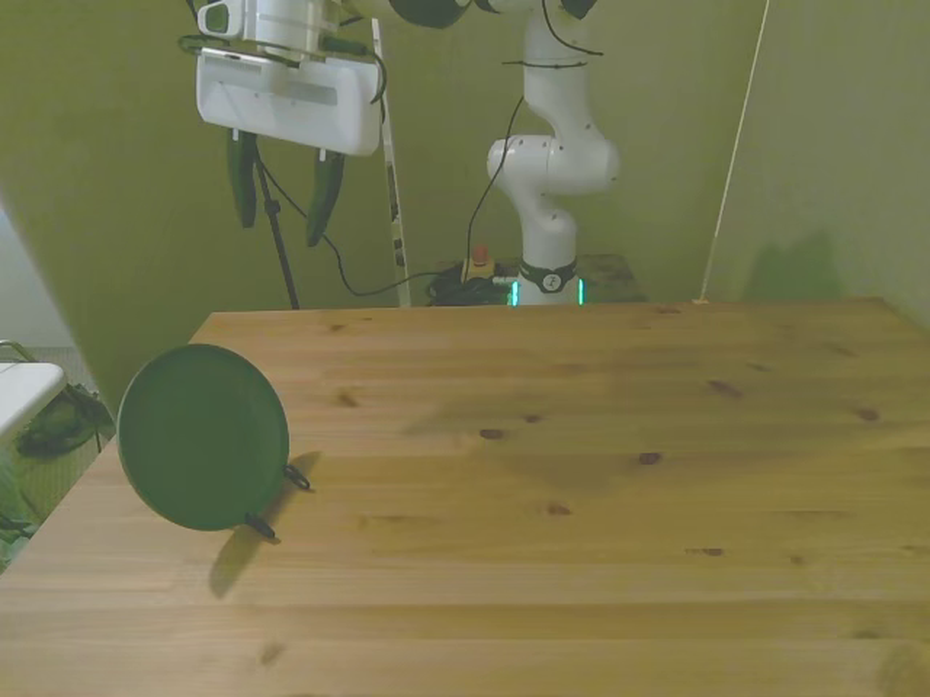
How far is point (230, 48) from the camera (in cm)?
53.4
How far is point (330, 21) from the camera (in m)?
0.519
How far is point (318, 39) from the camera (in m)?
0.514
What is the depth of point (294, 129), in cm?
54.4
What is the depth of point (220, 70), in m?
0.561
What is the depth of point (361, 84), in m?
0.506
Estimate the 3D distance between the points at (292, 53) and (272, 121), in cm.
6.6
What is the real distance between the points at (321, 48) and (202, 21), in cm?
12.1
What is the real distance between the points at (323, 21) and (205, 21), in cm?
11.7
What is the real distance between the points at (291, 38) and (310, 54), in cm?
2.7
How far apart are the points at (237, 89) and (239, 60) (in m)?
0.026
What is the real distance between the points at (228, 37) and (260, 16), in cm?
5.2
